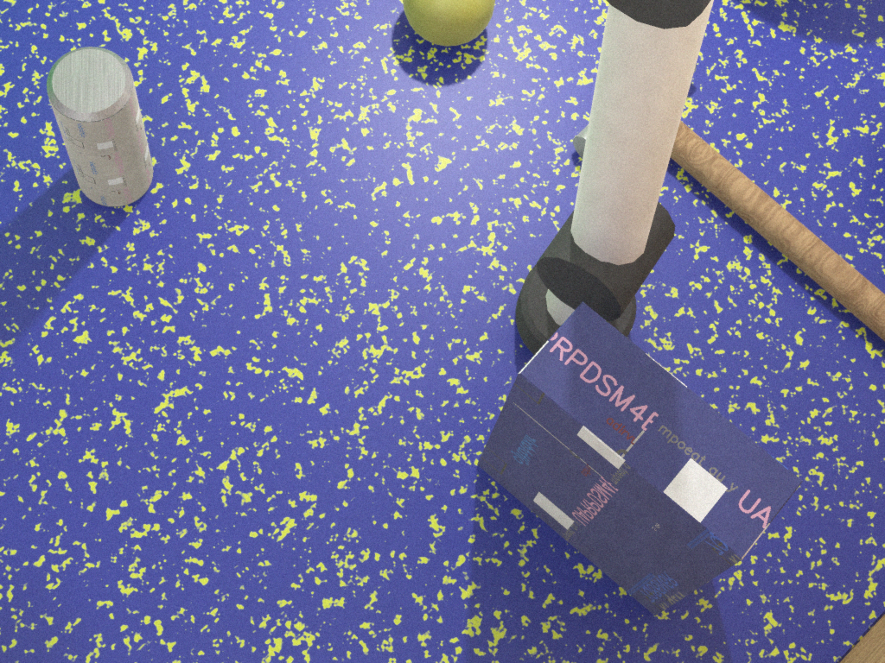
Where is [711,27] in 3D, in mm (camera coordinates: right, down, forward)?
(207, -235, 1096)

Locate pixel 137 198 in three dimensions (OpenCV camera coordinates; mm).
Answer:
(-214, -94, 998)

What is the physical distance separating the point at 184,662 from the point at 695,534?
0.34m

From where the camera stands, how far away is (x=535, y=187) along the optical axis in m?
1.04

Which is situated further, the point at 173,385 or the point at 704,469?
the point at 173,385

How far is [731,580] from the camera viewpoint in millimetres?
950

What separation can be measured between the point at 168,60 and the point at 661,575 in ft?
1.69

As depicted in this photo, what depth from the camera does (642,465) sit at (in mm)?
762

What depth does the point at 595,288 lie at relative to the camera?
860 mm

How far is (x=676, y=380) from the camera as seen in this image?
2.560 feet

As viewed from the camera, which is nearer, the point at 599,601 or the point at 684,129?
the point at 599,601

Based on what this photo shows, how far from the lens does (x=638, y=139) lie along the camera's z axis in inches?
28.40

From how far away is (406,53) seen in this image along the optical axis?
1.06 meters

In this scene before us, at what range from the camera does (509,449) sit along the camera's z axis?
34.86 inches

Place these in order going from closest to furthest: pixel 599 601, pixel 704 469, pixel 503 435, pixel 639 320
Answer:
pixel 704 469 → pixel 503 435 → pixel 599 601 → pixel 639 320

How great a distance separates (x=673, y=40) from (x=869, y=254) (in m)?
0.46

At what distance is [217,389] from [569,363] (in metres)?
0.29
